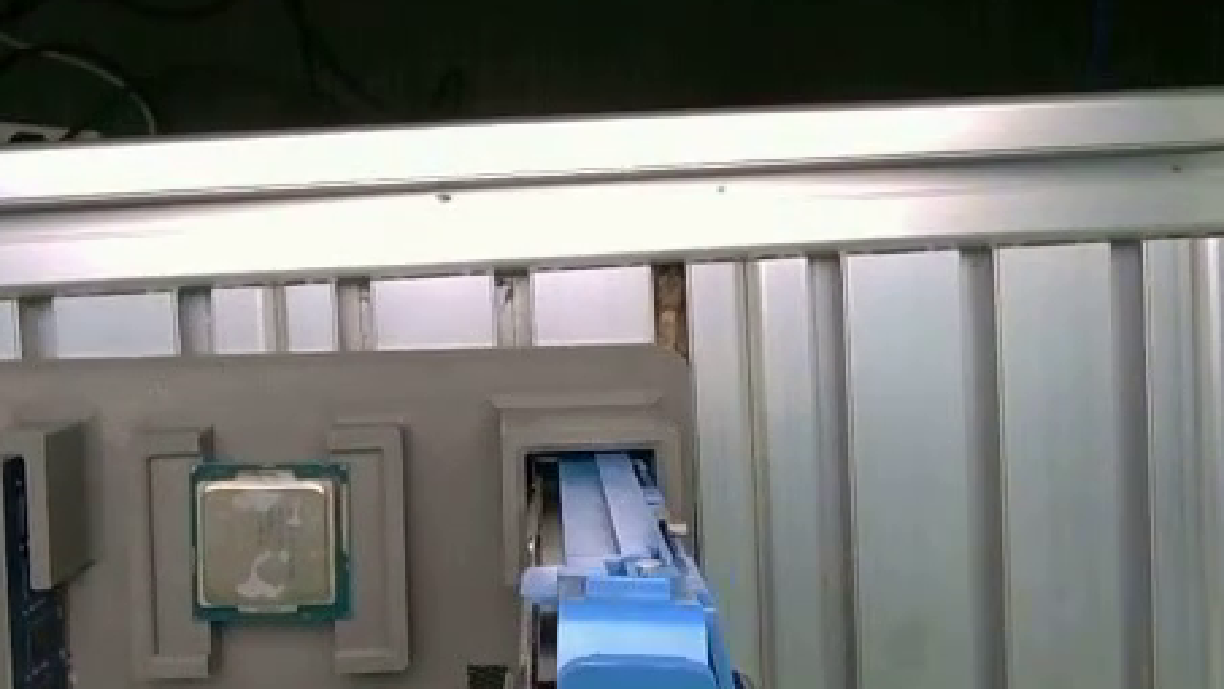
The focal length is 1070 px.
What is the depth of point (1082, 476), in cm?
28.0
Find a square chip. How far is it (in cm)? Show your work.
Pixel: (266, 522)
Edges: (195, 541), (344, 541)
Span in the image = 344 - 195 = 149 px
Physical span ≈ 3.5 cm
Distance = focal length × physical span / span in the image = 1070 × 3.5 / 149 = 25.1 cm
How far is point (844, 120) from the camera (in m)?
0.273
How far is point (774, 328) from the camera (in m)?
0.275
